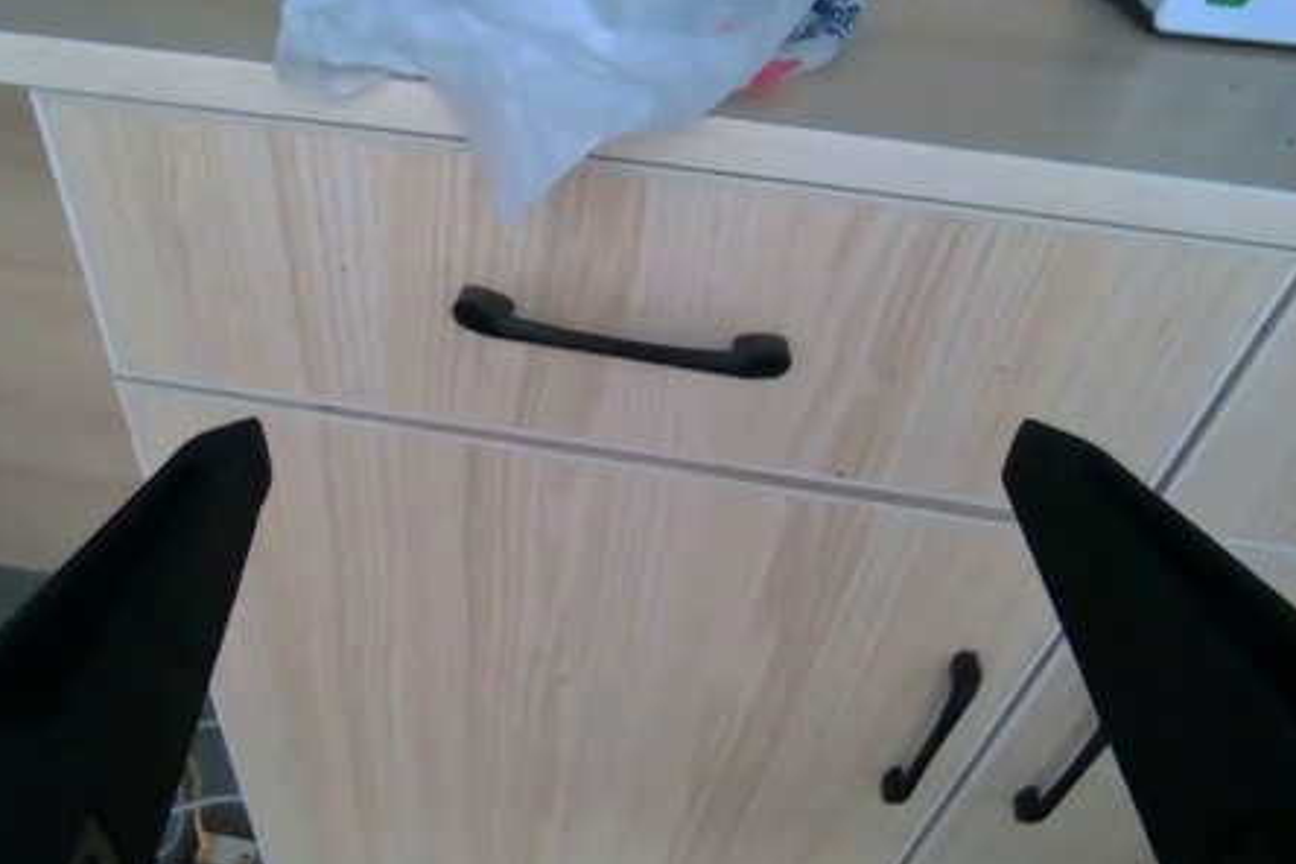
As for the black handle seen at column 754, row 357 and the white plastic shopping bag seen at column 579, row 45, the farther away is the black handle.
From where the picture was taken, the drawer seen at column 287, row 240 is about 36 centimetres away.
